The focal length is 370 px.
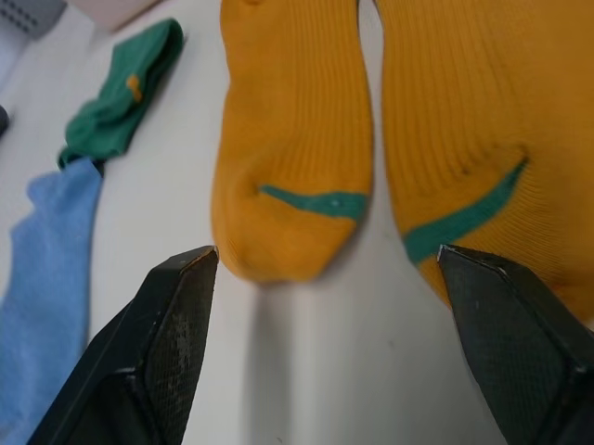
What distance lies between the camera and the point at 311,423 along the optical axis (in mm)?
99

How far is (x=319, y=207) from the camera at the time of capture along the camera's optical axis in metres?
0.123

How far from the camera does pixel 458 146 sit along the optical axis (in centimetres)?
10.9

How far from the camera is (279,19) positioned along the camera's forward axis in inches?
7.73

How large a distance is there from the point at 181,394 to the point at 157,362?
0.050ft

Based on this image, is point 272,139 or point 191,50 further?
point 191,50

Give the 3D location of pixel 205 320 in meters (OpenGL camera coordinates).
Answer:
(-0.024, -0.026, -0.097)

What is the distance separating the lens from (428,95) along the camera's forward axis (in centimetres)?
12.3

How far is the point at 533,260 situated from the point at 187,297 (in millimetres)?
79

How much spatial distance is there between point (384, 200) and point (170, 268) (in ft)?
0.219

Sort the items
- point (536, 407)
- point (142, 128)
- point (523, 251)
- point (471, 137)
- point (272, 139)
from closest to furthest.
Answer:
point (536, 407)
point (523, 251)
point (471, 137)
point (272, 139)
point (142, 128)

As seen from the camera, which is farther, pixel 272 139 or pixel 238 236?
pixel 272 139

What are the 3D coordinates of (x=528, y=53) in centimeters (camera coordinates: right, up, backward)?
(6.6, 4.8, -10.3)

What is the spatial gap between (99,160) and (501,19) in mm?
245

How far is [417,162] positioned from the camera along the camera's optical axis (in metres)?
0.114

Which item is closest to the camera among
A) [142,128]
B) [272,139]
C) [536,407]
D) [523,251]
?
[536,407]

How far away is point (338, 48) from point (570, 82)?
0.095m

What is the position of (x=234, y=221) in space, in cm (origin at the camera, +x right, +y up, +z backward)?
(-2.2, 0.0, -13.0)

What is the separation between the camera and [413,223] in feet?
0.352

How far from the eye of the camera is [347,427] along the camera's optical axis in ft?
0.306

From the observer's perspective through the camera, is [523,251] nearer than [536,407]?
No

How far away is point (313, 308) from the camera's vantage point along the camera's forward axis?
0.112 m

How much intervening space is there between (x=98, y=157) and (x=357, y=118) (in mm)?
191
